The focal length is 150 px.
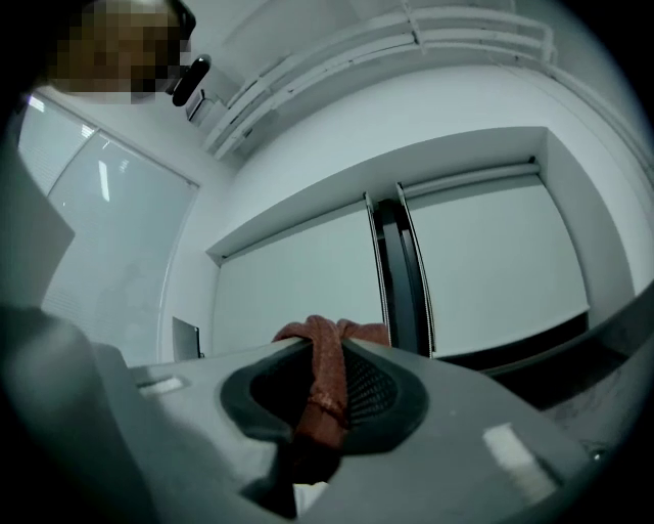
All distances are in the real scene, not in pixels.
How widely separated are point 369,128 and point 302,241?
0.624 metres

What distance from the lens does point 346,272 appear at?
0.592 metres

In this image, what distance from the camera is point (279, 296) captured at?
2.411 feet

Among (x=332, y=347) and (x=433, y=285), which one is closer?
(x=332, y=347)

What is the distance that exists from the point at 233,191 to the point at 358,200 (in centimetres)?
125.8

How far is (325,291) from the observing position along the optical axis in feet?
2.021

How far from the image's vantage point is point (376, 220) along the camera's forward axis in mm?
662

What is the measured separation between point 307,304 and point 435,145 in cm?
78.9

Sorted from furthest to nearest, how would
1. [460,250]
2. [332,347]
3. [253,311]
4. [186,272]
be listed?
[186,272] → [253,311] → [460,250] → [332,347]

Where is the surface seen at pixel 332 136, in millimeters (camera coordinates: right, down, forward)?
(23, -660, 693)

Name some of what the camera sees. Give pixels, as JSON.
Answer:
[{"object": "reddish cloth", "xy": [325, 379]}]

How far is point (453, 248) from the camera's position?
45.7 centimetres

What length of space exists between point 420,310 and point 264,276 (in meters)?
0.779

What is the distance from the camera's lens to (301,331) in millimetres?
104

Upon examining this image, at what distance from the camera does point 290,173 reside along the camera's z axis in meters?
0.766

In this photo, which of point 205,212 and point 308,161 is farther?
point 205,212

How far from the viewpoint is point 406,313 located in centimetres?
50.2

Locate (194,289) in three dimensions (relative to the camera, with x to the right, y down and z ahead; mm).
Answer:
(-1072, 228, 1004)
